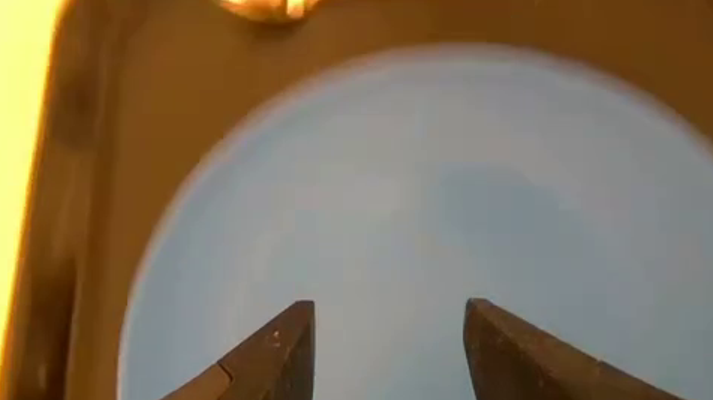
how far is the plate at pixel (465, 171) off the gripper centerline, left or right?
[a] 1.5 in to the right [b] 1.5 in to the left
a
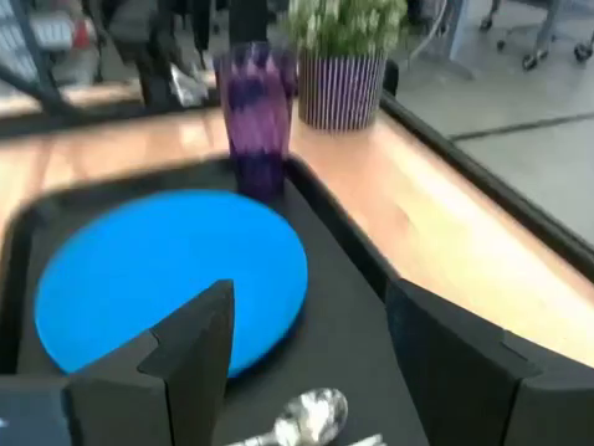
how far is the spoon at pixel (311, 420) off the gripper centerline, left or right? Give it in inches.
0.7 in to the right
